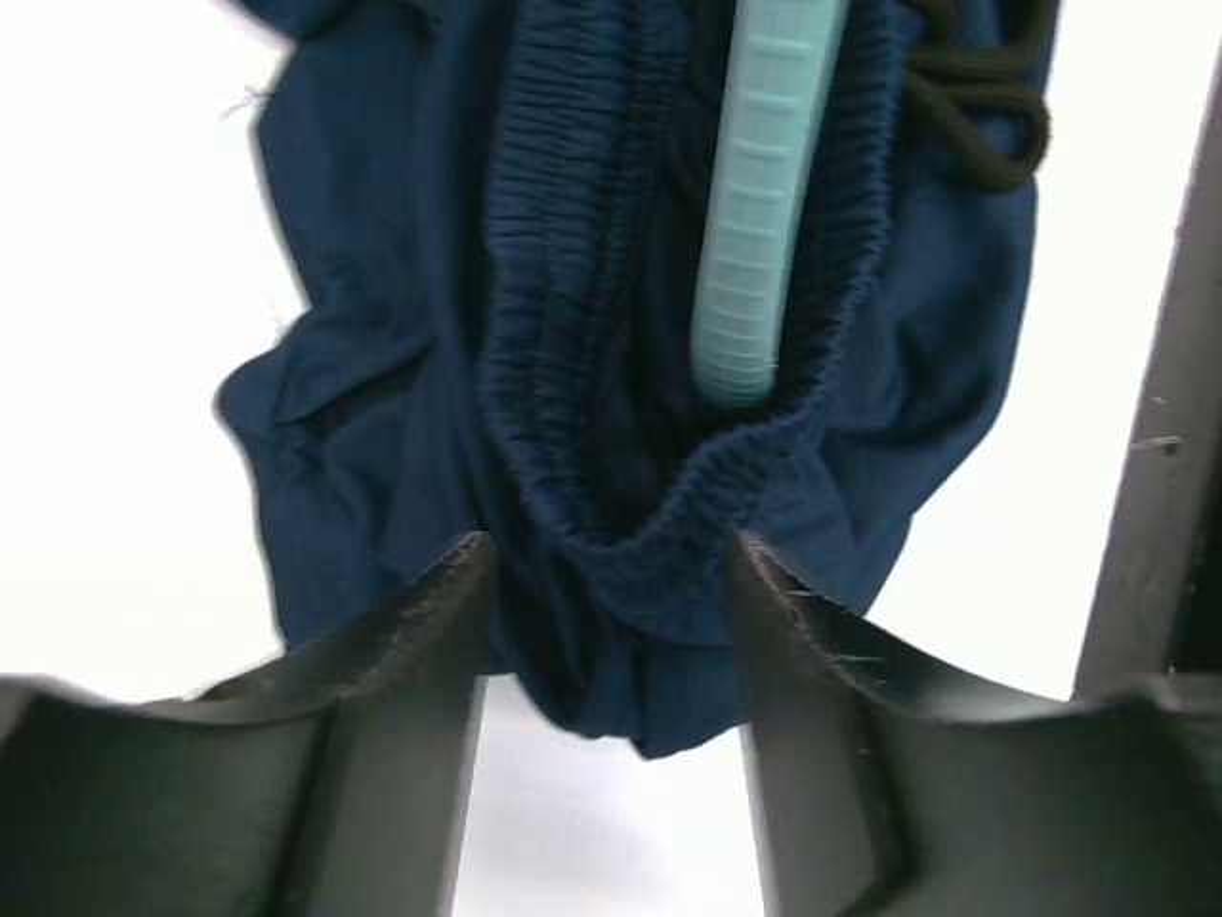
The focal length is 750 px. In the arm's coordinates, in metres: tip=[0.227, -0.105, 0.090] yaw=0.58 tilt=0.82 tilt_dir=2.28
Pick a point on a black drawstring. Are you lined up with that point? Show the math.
Black drawstring: at (951, 85)
Spot straight below the gripper: (611, 549)
Error right in the image: about 0.078 m
Error up in the image: about 0.108 m
Image right, in the arm's axes = (cos(yaw), sin(yaw)) = (cos(0.58), sin(0.58)) = (0.836, 0.548)
Image up, in the arm's axes = (-sin(yaw), cos(yaw)) = (-0.548, 0.836)
Move = error right * image right + error up * image up = 0.078 * (0.836, 0.548) + 0.108 * (-0.548, 0.836) = (0.006, 0.133) m
New position = tip + move = (0.227, -0.105) + (0.006, 0.133) = (0.233, 0.028) m
Distance to move = sqrt(0.006^2 + 0.133^2) = 0.133 m
Lined up (within 0.02 m)? 0.133 >= 0.02, so no
